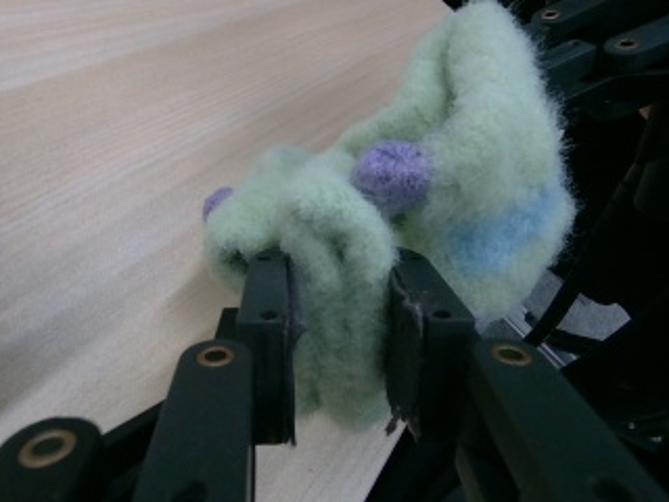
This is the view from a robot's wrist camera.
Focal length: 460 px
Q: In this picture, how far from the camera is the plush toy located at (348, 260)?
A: 0.089m
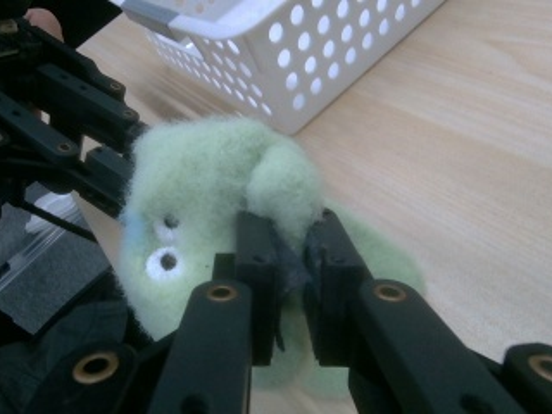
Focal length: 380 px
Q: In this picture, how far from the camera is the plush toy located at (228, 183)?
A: 0.090m
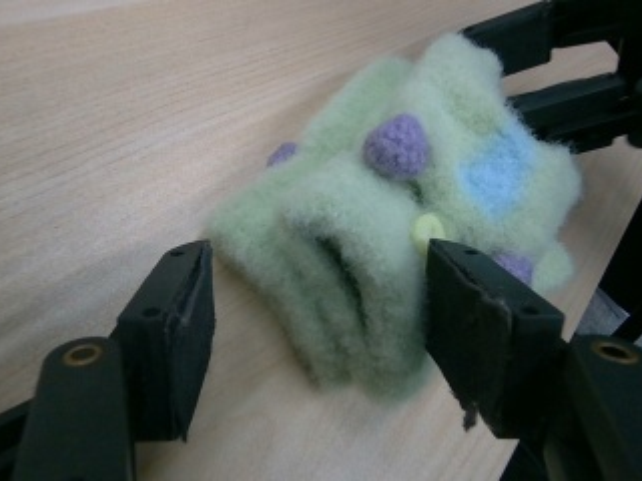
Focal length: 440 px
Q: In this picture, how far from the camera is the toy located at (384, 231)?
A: 0.093m
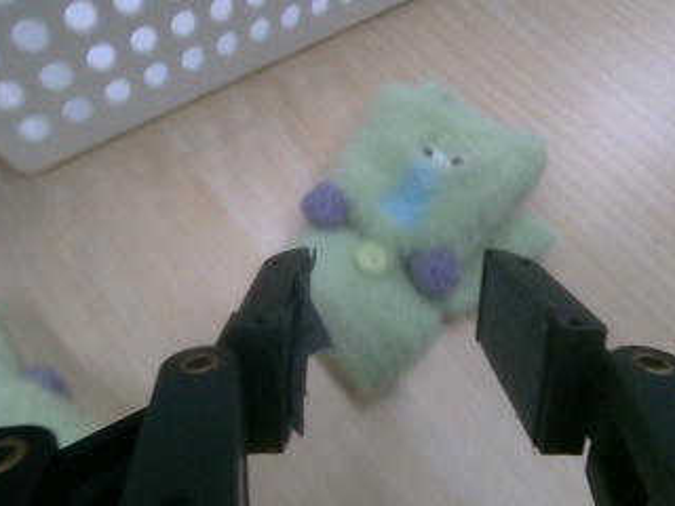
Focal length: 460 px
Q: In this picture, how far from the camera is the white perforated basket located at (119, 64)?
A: 0.157m
